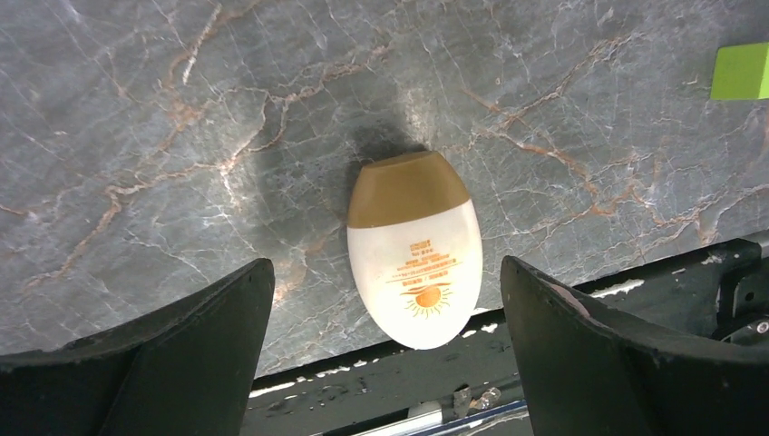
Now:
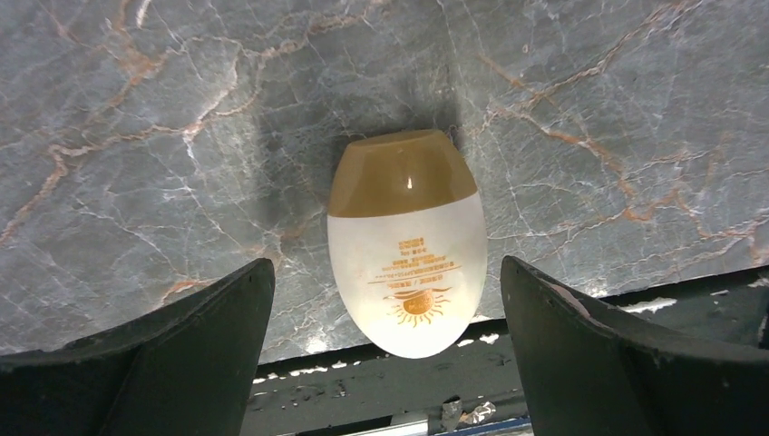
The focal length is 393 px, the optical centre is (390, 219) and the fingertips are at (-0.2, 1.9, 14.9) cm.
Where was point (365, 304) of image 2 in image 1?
[384, 301]
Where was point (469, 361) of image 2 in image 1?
[473, 351]
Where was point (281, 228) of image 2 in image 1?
[305, 243]
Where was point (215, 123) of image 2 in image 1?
[247, 158]
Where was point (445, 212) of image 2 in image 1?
[446, 217]
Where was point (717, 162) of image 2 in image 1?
[661, 161]
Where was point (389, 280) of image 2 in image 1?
[403, 278]
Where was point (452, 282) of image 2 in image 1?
[456, 276]
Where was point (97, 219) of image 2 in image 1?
[145, 247]
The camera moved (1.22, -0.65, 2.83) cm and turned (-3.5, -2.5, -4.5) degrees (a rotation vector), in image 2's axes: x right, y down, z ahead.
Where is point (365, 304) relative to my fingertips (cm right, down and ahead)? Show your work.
In image 1: (384, 301)
Lens distortion: small
Without the rotation = (384, 301) rotated by (3.5, 2.5, 4.5) degrees = (396, 276)
Shift in x = 396 - 365 = 31 px
Pixels from centre = 396 - 390 = 6 px
Depth = (focal length · move right - pixels from centre · move ahead) / shift = (393 · 1.22 - 6 · 2.83) / 31 = (479.46 - 16.98) / 31 = 462.48 / 31 = 14.9 cm
Right of the camera = (x - centre x) · depth / focal length = (365 - 390) · 14.9 / 393 = -0.9 cm
Down from the camera = (y - centre y) · depth / focal length = (304 - 219) · 14.9 / 393 = 3.2 cm
Offset = (right, down, depth) - fingertips = (-0.9, 3.2, 14.9) - (-0.2, 1.9, 14.9) = (-0.7, 1.3, 0.0) cm
Between the fingers? yes
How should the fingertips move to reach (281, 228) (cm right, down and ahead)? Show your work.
In image 1: (305, 243)
Lens distortion: small
Without the rotation = (305, 243) rotated by (3.5, 2.5, 4.5) degrees = (322, 213)
Shift in x = 322 - 281 = 41 px
Pixels from centre = 322 - 390 = -68 px
Depth = (focal length · move right - pixels from centre · move ahead) / shift = (393 · 1.22 - (-68) · 2.83) / 41 = (479.46 - (-192.44)) / 41 = 671.9 / 41 = 16.4 cm
Right of the camera = (x - centre x) · depth / focal length = (281 - 390) · 16.4 / 393 = -4.5 cm
Down from the camera = (y - centre y) · depth / focal length = (228 - 219) · 16.4 / 393 = 0.4 cm
Offset = (right, down, depth) - fingertips = (-4.5, 0.4, 16.4) - (-0.2, 1.9, 14.9) = (-4.3, -1.5, 1.5) cm
Between the fingers? no
